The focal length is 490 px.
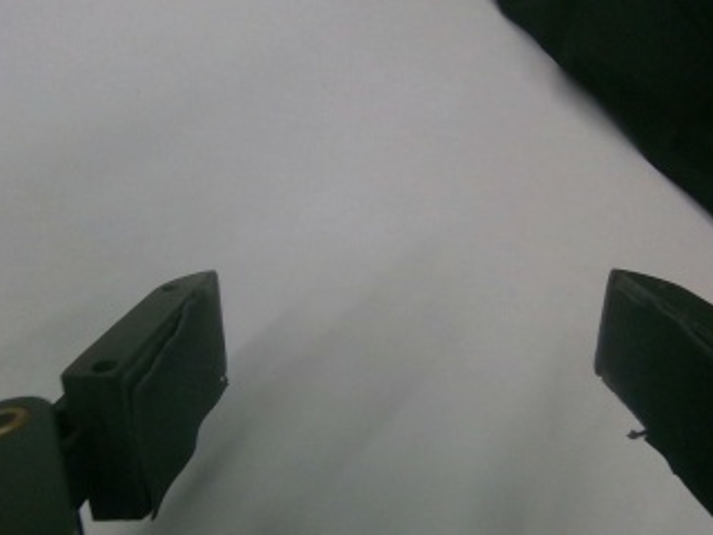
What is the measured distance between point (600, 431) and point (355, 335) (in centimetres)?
7.7

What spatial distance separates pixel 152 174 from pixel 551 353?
13.3 centimetres

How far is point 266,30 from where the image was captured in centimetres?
18.5

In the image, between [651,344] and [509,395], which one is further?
[509,395]

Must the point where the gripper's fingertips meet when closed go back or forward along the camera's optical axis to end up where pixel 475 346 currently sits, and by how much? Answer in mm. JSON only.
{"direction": "forward", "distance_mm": 30}

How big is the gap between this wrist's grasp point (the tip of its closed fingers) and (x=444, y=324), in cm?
3.6

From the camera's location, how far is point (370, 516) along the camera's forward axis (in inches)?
4.60

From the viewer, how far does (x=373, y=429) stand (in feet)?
0.414

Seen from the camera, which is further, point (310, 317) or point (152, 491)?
point (310, 317)

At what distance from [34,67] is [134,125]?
1.50 inches

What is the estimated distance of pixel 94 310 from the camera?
124 millimetres

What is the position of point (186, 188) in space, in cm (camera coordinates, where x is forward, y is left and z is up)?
(14.7, 5.1, 2.4)

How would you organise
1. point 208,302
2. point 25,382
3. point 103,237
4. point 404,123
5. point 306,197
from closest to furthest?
1. point 208,302
2. point 25,382
3. point 103,237
4. point 306,197
5. point 404,123

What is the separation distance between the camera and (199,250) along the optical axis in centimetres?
13.8

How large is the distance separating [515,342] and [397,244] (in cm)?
4.7

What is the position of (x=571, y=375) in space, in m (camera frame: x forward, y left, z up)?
(0.146, -0.066, -0.033)

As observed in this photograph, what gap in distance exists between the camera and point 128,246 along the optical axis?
0.440 feet

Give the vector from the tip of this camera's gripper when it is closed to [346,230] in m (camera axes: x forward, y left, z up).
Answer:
(0.039, 0.014, 0.019)

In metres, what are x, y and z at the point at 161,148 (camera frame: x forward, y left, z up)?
(0.151, 0.061, 0.037)

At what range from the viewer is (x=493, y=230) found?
0.542 ft

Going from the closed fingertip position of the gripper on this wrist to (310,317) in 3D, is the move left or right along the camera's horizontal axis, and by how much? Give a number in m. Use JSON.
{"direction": "left", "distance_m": 0.024}

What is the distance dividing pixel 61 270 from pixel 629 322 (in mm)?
134

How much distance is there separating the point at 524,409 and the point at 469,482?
0.028 m

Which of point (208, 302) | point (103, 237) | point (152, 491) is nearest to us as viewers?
point (152, 491)

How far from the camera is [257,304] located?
135 mm

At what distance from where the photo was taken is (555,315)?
155mm
